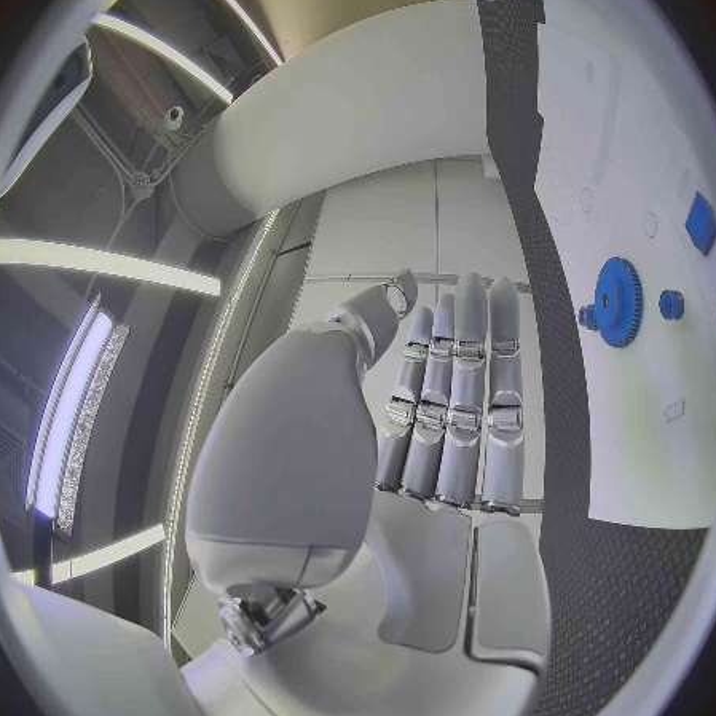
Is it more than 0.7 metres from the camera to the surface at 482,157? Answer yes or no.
Yes

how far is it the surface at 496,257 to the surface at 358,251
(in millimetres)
Around 833 millimetres

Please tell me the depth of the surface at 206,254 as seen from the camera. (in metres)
Around 1.582 metres

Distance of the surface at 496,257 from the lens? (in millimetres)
Around 1022 millimetres

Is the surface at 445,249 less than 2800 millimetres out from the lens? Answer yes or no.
Yes

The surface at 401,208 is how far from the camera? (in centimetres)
Around 132.7 centimetres

